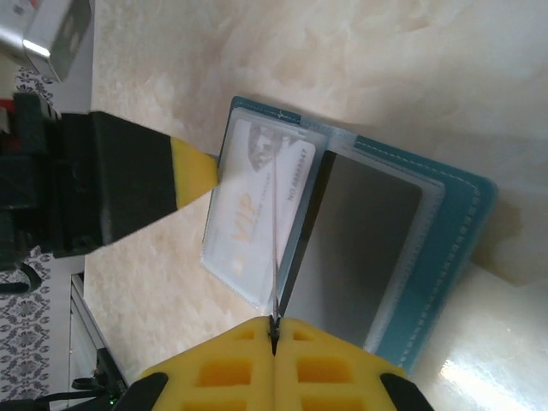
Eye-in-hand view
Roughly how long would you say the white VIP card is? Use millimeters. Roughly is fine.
91 millimeters
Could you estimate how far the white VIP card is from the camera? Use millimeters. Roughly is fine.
184 millimeters
